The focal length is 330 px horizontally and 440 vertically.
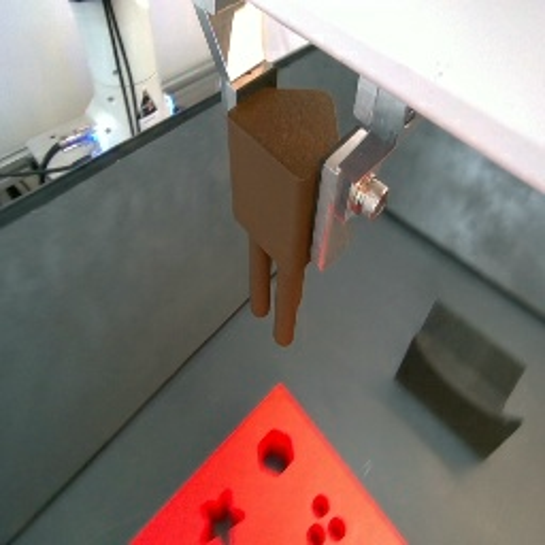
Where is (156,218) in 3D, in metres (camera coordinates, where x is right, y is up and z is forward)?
(-0.139, 0.054, 0.423)

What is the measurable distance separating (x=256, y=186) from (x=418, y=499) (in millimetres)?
364

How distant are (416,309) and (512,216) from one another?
195mm

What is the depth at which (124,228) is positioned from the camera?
1.317ft

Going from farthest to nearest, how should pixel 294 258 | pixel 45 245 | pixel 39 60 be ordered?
pixel 39 60 > pixel 45 245 > pixel 294 258

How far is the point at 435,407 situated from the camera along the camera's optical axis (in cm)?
41.2

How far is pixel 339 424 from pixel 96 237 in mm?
334

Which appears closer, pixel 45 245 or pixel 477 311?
pixel 45 245

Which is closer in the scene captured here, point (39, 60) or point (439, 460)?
point (439, 460)

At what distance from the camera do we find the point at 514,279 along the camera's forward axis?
51.4cm

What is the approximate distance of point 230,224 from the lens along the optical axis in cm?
48.3

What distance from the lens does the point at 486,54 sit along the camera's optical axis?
0.061m

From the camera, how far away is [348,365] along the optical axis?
0.452 metres

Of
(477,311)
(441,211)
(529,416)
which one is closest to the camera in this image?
(529,416)

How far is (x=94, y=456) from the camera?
1.243 ft

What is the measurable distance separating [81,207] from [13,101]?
58.1 centimetres

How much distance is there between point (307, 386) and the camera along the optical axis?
43.3 centimetres

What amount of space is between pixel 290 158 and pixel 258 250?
5.5 cm

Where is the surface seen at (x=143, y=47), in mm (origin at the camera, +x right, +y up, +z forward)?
(-194, 270, 524)

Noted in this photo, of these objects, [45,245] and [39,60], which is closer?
[45,245]

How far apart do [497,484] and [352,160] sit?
416 mm

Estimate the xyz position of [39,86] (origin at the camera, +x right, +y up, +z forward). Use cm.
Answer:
(-53.4, 33.4, 77.8)

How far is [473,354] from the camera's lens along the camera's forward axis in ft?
1.454
